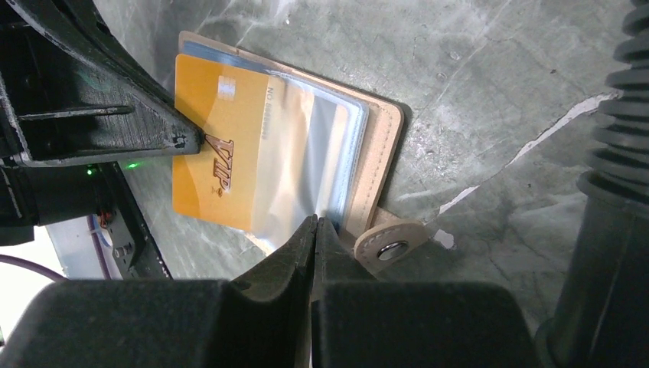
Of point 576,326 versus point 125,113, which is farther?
point 125,113

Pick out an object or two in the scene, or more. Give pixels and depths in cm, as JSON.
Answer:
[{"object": "holder", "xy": [379, 152], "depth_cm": 12.6}]

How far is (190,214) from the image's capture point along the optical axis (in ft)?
0.613

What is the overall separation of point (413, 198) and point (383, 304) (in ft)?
0.319

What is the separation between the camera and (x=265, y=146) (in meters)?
0.161

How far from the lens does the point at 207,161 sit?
6.73 inches

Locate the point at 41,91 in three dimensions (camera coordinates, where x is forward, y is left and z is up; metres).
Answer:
(0.159, 0.140, 0.044)

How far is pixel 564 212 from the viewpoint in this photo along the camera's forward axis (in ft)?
0.308

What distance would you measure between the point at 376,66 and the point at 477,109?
4.0 centimetres

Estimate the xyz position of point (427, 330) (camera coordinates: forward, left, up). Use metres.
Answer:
(0.030, -0.009, -0.013)

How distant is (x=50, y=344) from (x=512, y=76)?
112 millimetres

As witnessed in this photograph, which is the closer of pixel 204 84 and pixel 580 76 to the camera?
pixel 580 76

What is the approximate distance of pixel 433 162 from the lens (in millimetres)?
117

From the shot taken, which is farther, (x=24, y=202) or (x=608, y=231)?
(x=24, y=202)

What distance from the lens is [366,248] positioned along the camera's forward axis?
0.120 meters

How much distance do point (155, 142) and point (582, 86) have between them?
171 millimetres

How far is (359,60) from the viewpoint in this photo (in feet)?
0.421

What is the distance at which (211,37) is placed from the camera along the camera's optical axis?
189 mm
